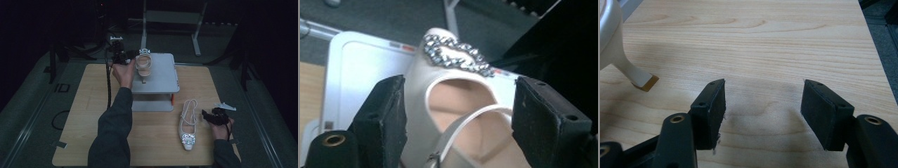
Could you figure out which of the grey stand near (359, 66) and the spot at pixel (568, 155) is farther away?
grey stand near (359, 66)
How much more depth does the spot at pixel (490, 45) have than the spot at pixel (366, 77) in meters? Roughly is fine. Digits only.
1.62
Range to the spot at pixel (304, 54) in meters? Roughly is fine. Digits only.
1.03
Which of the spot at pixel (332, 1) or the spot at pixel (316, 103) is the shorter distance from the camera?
spot at pixel (316, 103)
